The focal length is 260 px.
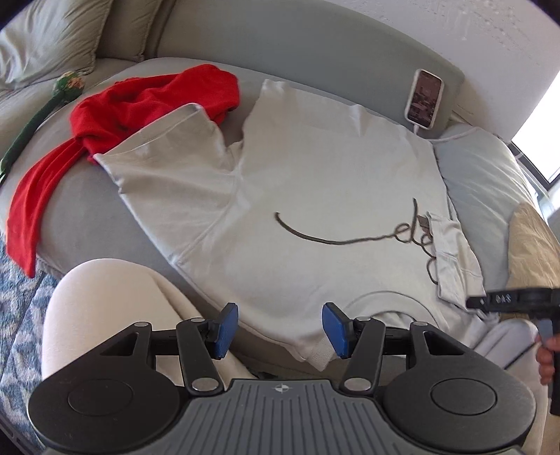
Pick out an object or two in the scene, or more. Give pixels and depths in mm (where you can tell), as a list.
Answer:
- light grey T-shirt (315, 181): 317 mm
- blue patterned rug (18, 315)
- phone (424, 98): 512 mm
- red garment (140, 101): 263 mm
- green toy (41, 114)

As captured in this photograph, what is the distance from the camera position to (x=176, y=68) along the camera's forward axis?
467 mm

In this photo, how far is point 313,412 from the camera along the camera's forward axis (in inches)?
1.97

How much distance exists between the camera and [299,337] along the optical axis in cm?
20.1

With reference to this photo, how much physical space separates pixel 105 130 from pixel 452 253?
472 mm

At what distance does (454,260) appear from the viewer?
294 millimetres

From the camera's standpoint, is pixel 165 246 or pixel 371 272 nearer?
pixel 165 246

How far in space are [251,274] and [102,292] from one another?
0.395 ft

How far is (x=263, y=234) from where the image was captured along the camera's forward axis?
9.34 inches

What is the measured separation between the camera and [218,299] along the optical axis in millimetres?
202

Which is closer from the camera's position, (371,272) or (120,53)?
(371,272)

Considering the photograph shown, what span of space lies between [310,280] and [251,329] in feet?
0.216

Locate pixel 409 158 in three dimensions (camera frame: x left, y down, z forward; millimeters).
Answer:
(-248, -171, 445)

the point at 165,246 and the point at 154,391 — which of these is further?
the point at 165,246

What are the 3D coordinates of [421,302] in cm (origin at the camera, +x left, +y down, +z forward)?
(-14.6, 6.0, 24.1)

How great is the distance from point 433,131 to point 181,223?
0.653 meters

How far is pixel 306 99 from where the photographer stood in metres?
0.475

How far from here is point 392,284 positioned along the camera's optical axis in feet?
0.799
